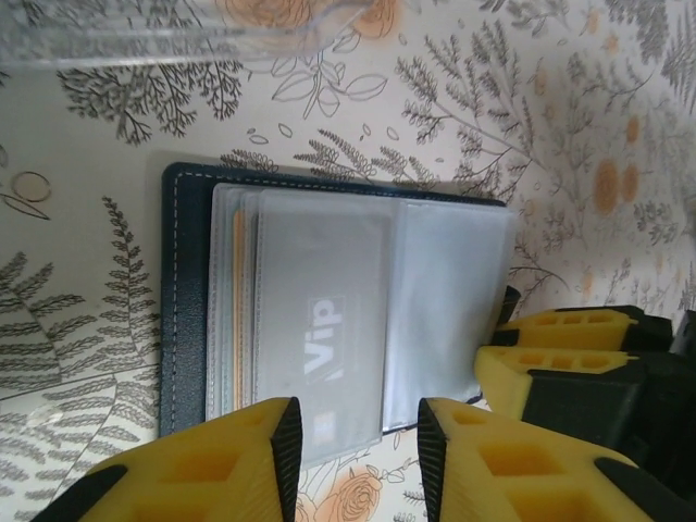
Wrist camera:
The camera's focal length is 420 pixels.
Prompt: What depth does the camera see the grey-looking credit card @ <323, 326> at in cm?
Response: 14.5

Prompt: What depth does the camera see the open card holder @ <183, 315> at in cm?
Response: 12.0

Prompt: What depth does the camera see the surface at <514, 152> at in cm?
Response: 21.9

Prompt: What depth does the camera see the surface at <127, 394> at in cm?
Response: 11.9

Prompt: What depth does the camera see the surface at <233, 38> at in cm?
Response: 12.6

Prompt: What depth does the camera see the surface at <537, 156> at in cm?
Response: 23.3

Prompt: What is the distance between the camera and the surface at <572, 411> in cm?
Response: 15.8

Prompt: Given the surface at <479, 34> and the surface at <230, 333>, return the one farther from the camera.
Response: surface at <479, 34>

